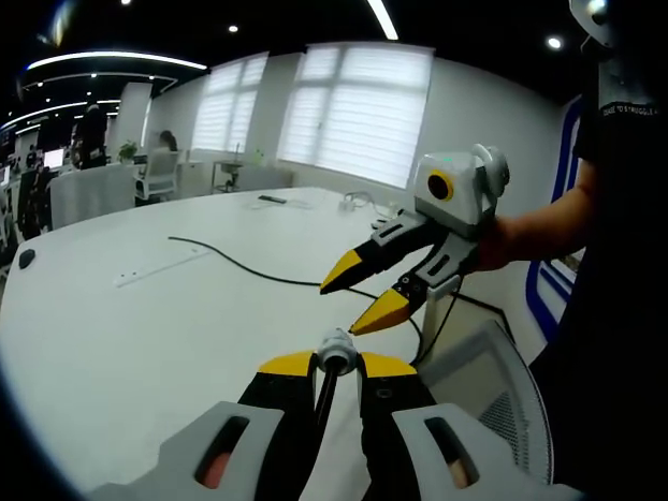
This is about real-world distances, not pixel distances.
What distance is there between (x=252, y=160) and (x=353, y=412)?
11.415 ft

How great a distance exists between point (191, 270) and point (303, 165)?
257.7 centimetres

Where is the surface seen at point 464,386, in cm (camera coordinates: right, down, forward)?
(18.8, 19.8, 24.5)

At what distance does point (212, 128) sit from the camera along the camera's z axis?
3421 millimetres

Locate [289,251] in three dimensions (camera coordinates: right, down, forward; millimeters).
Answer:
(-140, 3, 708)

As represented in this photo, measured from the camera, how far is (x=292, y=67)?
2.49 m

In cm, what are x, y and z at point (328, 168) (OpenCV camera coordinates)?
(-7.3, -100.2, 267.0)

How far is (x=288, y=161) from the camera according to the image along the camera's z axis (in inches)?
112.81

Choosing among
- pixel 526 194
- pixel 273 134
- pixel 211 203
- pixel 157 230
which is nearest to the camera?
pixel 157 230

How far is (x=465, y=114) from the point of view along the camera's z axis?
5.903ft

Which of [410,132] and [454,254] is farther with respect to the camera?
[410,132]

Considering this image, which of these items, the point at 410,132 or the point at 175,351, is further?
the point at 410,132

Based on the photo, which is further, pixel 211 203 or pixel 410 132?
pixel 410 132

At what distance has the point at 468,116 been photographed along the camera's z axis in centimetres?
179.1

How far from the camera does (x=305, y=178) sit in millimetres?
2816

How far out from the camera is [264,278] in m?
0.54

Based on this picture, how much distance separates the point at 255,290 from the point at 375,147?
7.721 ft

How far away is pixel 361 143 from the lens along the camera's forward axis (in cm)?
241.6

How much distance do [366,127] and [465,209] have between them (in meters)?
2.60

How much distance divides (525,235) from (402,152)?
7.762 feet

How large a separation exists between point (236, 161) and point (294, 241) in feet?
10.19

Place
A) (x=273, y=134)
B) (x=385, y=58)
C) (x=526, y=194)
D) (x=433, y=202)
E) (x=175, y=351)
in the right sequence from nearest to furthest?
(x=433, y=202) → (x=175, y=351) → (x=526, y=194) → (x=385, y=58) → (x=273, y=134)

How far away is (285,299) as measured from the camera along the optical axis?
0.48 m
